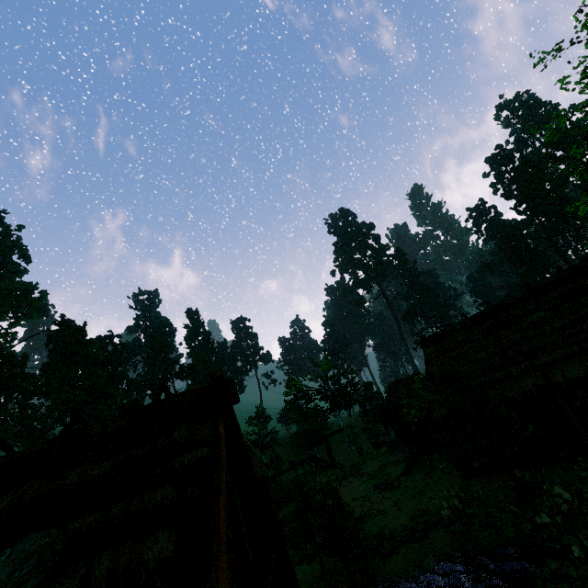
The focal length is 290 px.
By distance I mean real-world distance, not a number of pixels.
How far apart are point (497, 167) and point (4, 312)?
10208 cm

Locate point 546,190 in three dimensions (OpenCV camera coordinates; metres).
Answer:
(53.61, -21.97, 62.50)

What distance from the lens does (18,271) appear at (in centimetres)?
5912

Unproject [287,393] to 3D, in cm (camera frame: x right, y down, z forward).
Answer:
(-130, 1874, 5528)

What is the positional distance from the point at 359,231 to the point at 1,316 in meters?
75.9

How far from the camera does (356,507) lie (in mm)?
18219

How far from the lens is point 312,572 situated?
13516 mm

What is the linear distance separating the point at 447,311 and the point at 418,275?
36.6 feet

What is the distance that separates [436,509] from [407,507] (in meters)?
1.72

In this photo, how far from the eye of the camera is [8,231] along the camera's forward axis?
57.1m

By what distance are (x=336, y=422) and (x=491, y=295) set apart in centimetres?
4651

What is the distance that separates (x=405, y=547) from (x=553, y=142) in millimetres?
81240

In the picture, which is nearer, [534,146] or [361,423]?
[361,423]

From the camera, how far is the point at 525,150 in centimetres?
6956

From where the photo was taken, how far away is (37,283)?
200 ft

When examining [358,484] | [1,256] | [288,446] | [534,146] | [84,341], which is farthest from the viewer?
[534,146]

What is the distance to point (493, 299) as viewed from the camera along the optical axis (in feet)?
230

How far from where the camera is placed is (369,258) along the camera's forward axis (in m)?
75.2

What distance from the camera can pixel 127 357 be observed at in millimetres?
63938

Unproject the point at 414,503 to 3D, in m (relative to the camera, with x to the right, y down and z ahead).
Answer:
(6.66, 11.57, 16.20)

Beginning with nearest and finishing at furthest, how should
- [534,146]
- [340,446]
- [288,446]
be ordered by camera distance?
1. [340,446]
2. [288,446]
3. [534,146]

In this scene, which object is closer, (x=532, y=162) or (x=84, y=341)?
(x=84, y=341)

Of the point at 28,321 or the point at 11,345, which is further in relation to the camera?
the point at 28,321
